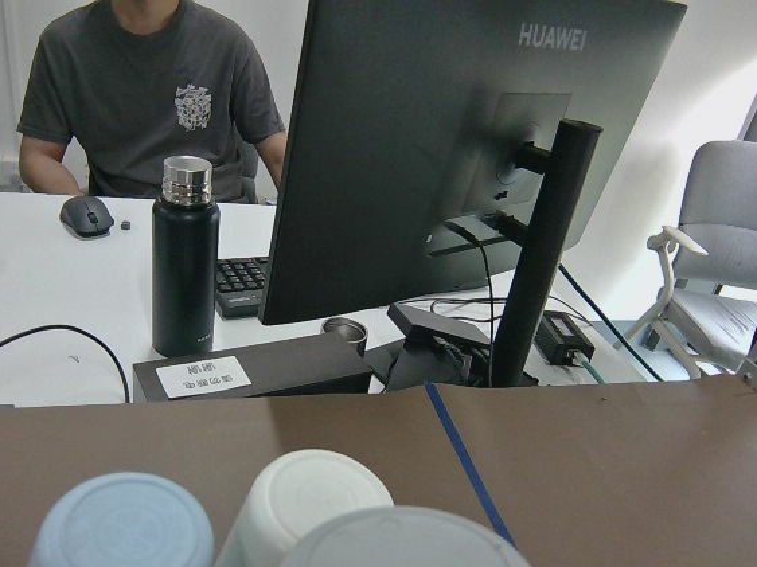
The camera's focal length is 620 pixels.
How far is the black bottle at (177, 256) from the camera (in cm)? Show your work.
Real span ≈ 6.7 cm
Edges: (152, 256), (217, 256)
Span in pixels = 217 - 152 = 65 px
Depth = focal length · real span / span in pixels = 620 · 6.7 / 65 = 63.9 cm
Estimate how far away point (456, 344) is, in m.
0.763
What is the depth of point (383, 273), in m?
0.611
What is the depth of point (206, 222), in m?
0.650
